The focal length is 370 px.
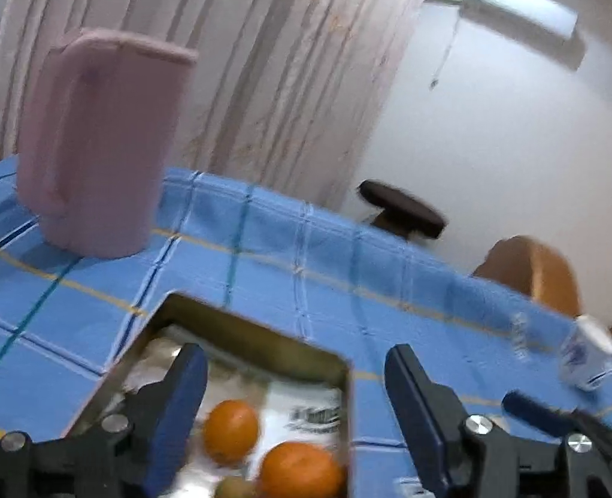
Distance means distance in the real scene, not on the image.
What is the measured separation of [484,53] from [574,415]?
9.137 ft

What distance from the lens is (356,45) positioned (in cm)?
188.4

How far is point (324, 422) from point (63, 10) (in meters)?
0.919

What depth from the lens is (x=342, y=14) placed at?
1.549 m

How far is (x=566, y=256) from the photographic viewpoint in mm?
2258

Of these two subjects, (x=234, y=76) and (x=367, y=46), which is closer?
(x=234, y=76)

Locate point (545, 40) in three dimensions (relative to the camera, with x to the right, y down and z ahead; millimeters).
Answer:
(1766, -1530, 1953)

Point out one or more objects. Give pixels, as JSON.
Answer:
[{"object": "tin", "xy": [337, 448]}]

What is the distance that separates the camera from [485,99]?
7.564ft

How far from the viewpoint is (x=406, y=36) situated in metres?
2.283

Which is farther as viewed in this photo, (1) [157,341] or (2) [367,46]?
(2) [367,46]

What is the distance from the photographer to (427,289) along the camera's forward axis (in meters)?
0.508

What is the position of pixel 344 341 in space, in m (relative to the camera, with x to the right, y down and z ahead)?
(0.040, 0.096, 0.371)

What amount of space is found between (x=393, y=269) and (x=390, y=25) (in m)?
2.163

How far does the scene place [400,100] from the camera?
2567mm

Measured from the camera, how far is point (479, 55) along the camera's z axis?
7.309ft

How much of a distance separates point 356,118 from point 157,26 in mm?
1656

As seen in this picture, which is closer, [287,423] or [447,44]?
[287,423]
